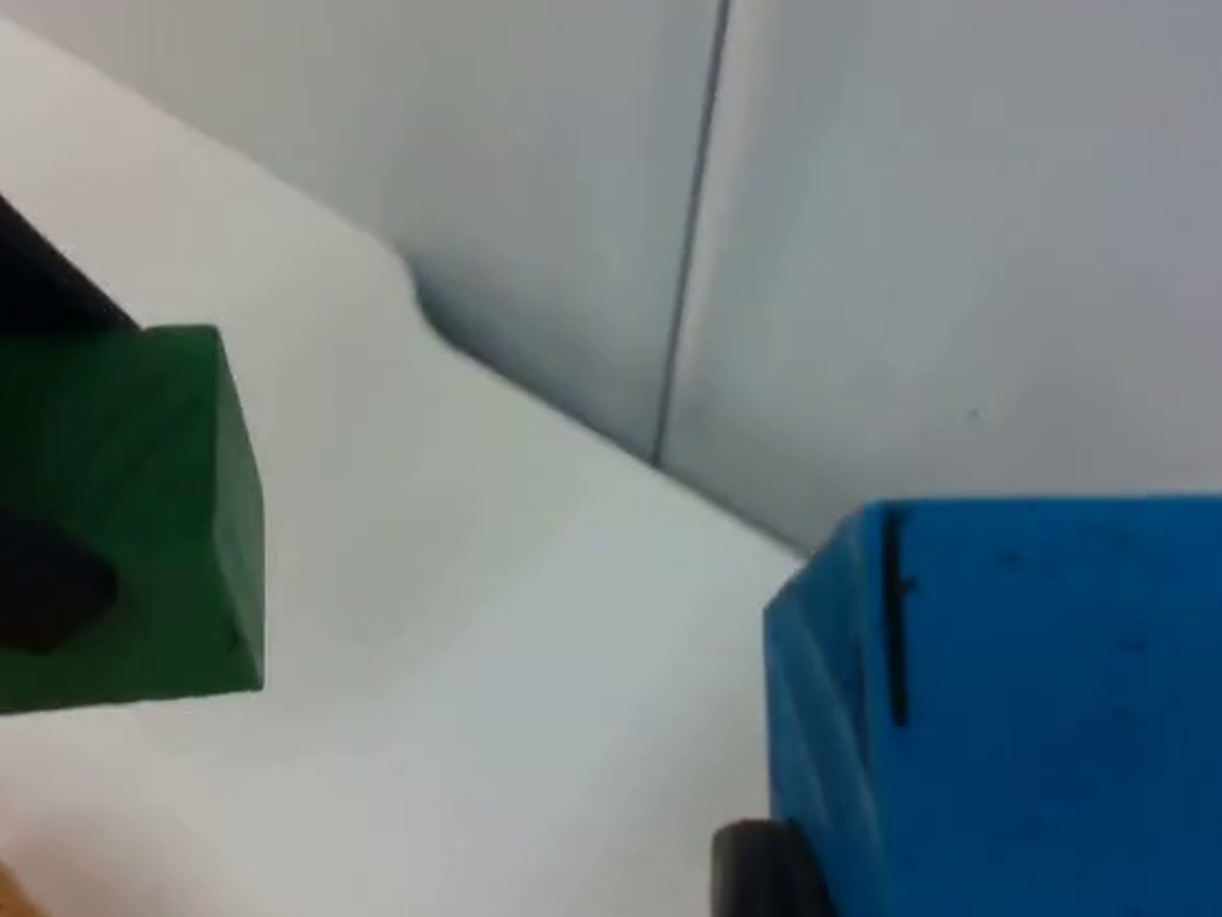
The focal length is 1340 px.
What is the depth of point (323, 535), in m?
0.487
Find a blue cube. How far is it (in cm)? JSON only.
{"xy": [1030, 692], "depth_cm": 8.6}
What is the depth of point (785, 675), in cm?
12.5
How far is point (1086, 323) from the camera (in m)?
0.374
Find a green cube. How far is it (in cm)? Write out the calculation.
Position in the image: (107, 436)
Endpoints: (77, 338), (111, 701)
Apparent span = √((111 − 77)² + (701 − 338)²) = 365 px
Physical span ≈ 6.5 cm
Distance = focal length × physical span / apparent span = 1340 × 6.5 / 365 = 23.9 cm
